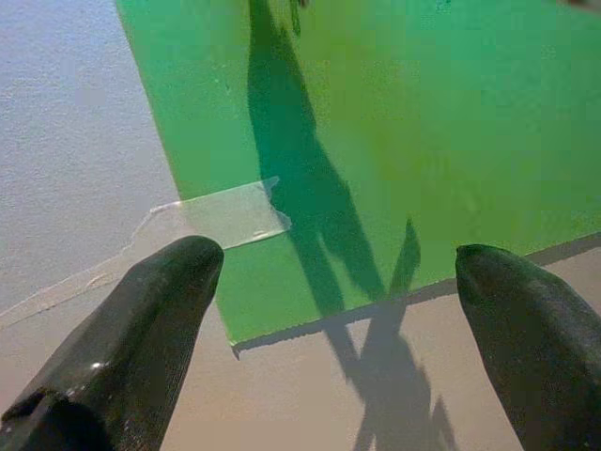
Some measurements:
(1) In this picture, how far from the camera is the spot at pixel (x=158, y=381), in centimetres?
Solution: Approx. 7.1 centimetres.
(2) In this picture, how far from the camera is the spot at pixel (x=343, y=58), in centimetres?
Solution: Approx. 22.6 centimetres.
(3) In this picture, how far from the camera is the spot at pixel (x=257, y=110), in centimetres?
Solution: Approx. 22.8 centimetres.
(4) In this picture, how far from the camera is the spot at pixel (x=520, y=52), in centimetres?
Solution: Approx. 25.9 centimetres.
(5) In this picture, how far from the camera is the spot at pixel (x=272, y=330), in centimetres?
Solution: Approx. 30.0 centimetres.
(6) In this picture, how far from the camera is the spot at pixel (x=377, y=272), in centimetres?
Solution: Approx. 29.8 centimetres.
